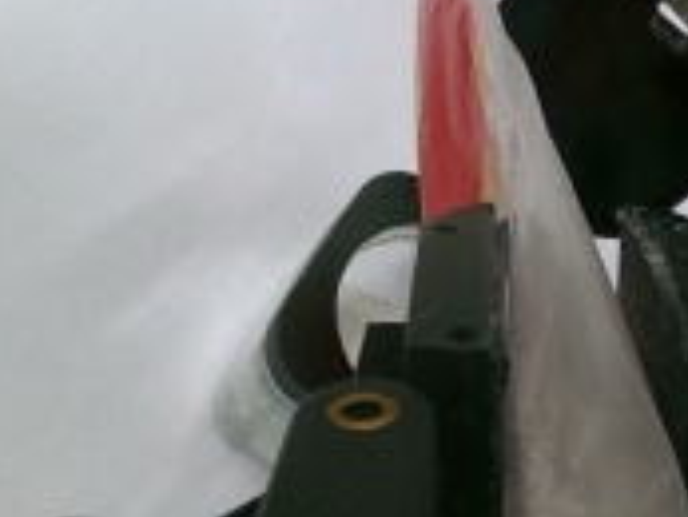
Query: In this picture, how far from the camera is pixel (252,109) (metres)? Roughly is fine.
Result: 0.33m.
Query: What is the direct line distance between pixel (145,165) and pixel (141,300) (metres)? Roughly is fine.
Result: 0.05m.
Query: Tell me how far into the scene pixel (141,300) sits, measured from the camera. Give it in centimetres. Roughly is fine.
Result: 30cm.
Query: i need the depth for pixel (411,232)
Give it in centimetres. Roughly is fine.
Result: 24cm.
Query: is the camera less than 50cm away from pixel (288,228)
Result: Yes.
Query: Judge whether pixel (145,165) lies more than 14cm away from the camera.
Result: Yes.
